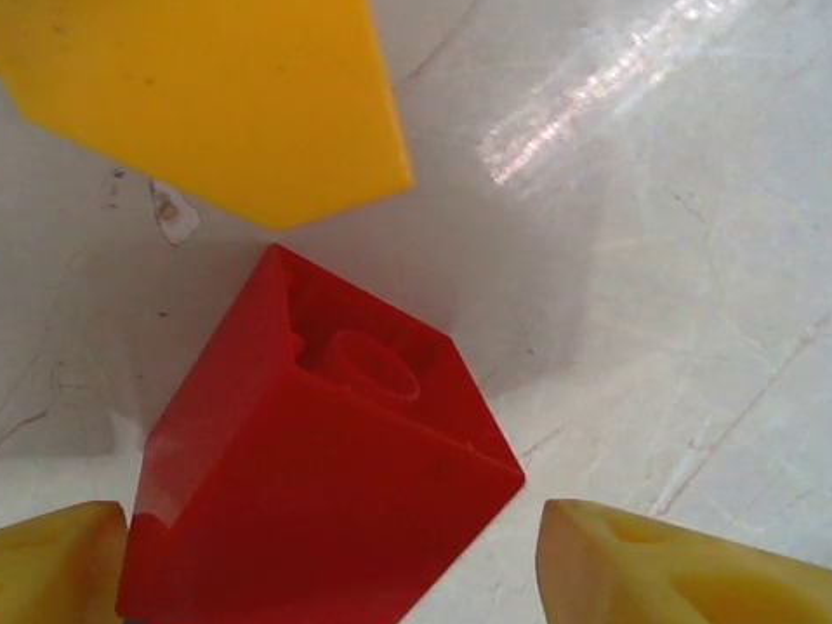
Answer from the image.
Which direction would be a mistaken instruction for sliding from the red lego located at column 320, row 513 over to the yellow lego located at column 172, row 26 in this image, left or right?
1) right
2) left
1

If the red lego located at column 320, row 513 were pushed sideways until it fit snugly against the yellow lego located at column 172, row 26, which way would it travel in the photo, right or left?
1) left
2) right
1

